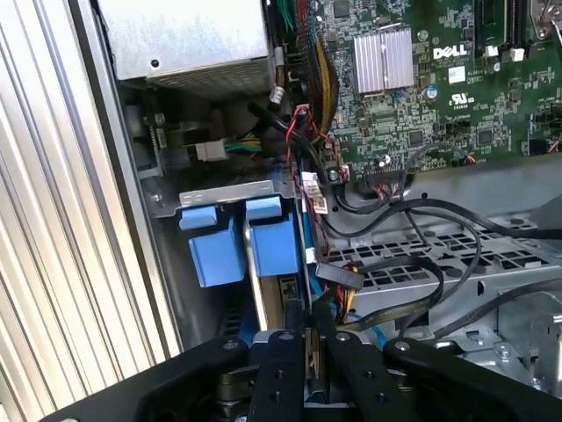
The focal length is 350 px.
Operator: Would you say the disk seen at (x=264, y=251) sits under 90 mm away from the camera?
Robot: no
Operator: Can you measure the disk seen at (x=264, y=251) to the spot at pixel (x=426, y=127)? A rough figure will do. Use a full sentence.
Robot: The direct distance between the disk seen at (x=264, y=251) and the spot at pixel (x=426, y=127) works out to 196 mm.
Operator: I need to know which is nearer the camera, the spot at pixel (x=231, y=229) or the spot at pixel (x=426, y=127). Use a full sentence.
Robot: Comparing the spot at pixel (x=231, y=229) with the spot at pixel (x=426, y=127), the nearer to the camera is the spot at pixel (x=231, y=229).
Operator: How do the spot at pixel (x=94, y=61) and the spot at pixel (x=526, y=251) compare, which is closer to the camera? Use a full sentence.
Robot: Between the spot at pixel (x=94, y=61) and the spot at pixel (x=526, y=251), the one closer to the camera is the spot at pixel (x=94, y=61).
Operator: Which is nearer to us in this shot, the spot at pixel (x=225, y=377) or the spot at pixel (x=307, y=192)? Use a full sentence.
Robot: Of the spot at pixel (x=225, y=377) and the spot at pixel (x=307, y=192), nearest the camera position is the spot at pixel (x=225, y=377).
